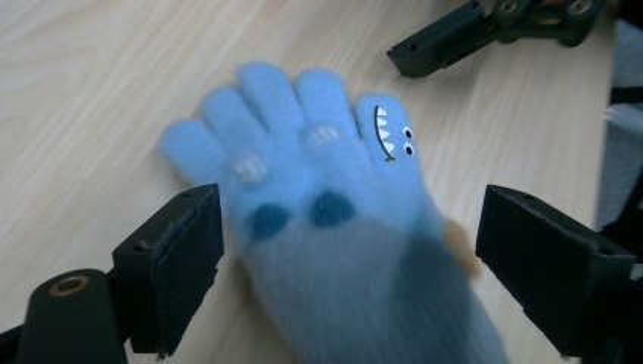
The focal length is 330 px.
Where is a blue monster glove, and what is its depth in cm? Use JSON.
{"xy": [369, 299], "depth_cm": 9.0}
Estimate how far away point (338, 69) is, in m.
0.158
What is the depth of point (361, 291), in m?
0.091
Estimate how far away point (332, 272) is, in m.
0.093
